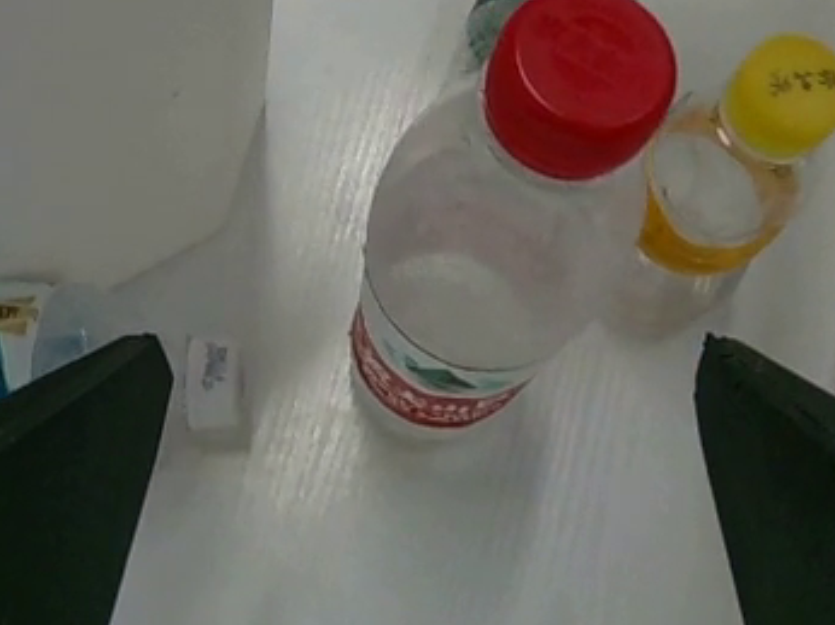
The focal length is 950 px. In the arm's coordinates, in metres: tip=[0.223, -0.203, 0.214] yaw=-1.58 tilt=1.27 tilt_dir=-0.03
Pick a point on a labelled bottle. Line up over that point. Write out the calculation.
Labelled bottle: at (507, 208)
Where the gripper would land: (408, 521)
Offset right in the picture ≈ 0.018 m
Offset up in the picture ≈ 0.038 m
Picture right, in the arm's axes = (cos(yaw), sin(yaw)) = (cos(-1.58), sin(-1.58)) = (-0.009, -1.000)
Picture up, in the arm's axes = (-sin(yaw), cos(yaw)) = (1.000, -0.009)
Move = offset right × picture right + offset up × picture up = 0.018 × (-0.009, -1.000) + 0.038 × (1.000, -0.009) = (0.038, -0.018) m
Goal = tip + move = (0.223, -0.203) + (0.038, -0.018) = (0.261, -0.221) m
Distance to move = √(0.038² + (-0.018)²) = 0.042 m
Lined up before the move (within 0.02 m)? 0.042 ≥ 0.02, so no
